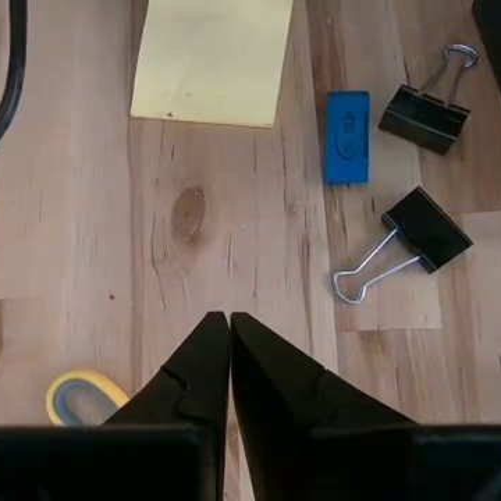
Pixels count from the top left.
Measured across, the small blue block near (x=347, y=102) comes to 1.9cm.
The small blue block near (x=347, y=102) lies at roughly 21.4cm from the camera.
